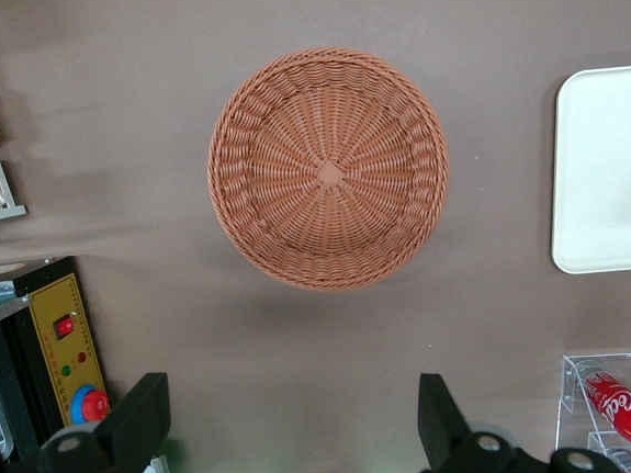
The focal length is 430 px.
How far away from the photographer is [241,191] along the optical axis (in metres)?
0.563

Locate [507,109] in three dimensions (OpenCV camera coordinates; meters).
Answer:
(0.249, -0.165, 0.544)

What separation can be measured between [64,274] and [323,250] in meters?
0.359

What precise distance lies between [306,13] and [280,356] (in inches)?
18.52

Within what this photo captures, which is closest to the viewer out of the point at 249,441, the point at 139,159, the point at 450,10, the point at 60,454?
the point at 60,454

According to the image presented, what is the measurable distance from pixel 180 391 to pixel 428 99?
55.8 cm

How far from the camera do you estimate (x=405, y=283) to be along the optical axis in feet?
1.973

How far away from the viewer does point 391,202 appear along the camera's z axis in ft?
1.841

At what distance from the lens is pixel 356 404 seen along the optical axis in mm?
646

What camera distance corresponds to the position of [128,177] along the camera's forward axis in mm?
592

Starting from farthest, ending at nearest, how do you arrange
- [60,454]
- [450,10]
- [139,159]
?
[139,159]
[450,10]
[60,454]

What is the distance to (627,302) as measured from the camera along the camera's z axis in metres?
0.588

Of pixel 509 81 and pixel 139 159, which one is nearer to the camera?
pixel 509 81

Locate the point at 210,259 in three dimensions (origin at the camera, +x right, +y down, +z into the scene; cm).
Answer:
(-15.0, 3.3, 61.0)

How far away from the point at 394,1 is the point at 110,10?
35.8cm

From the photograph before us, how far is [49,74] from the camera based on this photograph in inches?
22.39

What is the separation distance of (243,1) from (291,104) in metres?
0.139

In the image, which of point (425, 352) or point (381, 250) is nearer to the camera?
point (381, 250)

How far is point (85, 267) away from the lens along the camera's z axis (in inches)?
24.55

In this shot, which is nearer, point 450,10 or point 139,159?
point 450,10

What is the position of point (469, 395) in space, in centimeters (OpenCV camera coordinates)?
(23.3, 24.1, 63.2)

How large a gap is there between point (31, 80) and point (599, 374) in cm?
87.5

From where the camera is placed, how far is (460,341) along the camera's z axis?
2.018 ft
